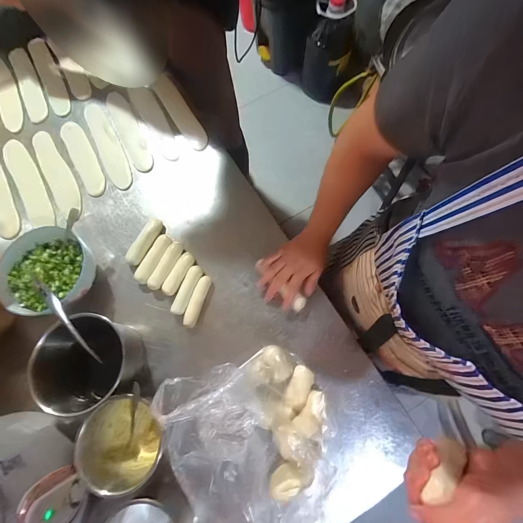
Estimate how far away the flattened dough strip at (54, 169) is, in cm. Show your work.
Endpoints: (39, 131), (73, 208)
Physical span ≈ 20.7 cm
Span in pixels = √((73 − 39)² + (208 − 131)²) = 84 px
Focal length ≈ 280 px
Distance from the camera = focal length × physical span ÷ span in pixels = 280 × 20.7 ÷ 84 = 69.0 cm
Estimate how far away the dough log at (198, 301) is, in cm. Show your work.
Endpoints: (207, 275), (187, 327)
Physical span ≈ 11.2 cm
Span in pixels = √((207 − 187)² + (327 − 275)²) = 56 px
Distance from the camera = focal length × physical span ÷ span in pixels = 280 × 11.2 ÷ 56 = 56.0 cm
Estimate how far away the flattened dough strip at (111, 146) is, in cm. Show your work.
Endpoints: (89, 103), (126, 189)
Physical span ≈ 23.4 cm
Span in pixels = √((126 − 89)² + (189 − 103)²) = 94 px
Distance from the camera = focal length × physical span ÷ span in pixels = 280 × 23.4 ÷ 94 = 69.7 cm
